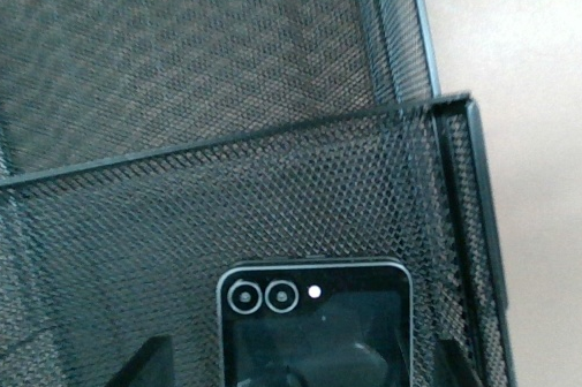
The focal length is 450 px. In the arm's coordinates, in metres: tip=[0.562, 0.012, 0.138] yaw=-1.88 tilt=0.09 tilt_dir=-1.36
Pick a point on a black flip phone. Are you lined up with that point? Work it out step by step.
Black flip phone: at (315, 365)
Spot straight below the gripper: (307, 347)
Error right in the image ≈ 0.002 m
Error up in the image ≈ -0.007 m
Image right, in the arm's axes = (cos(yaw), sin(yaw)) = (cos(-1.88), sin(-1.88)) = (-0.304, -0.953)
Image up, in the arm's axes = (-sin(yaw), cos(yaw)) = (0.953, -0.304)
Move = error right * image right + error up * image up = 0.002 * (-0.304, -0.953) + (-0.007) * (0.953, -0.304) = (-0.007, 0.000) m
Goal = tip + move = (0.562, 0.012) + (-0.007, 0.000) = (0.555, 0.012) m
Distance to move = sqrt((-0.007)^2 + 0.000^2) = 0.007 m
Lined up (within 0.02 m)? 0.007 < 0.02, so yes
